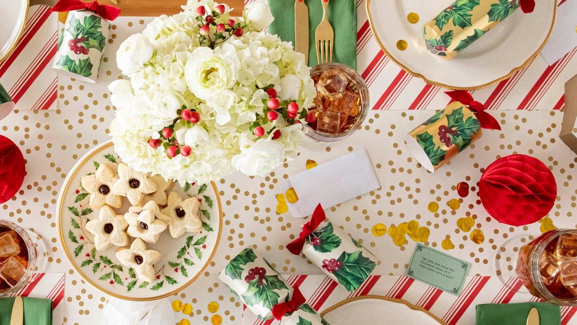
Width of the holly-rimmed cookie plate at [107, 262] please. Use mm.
198 mm
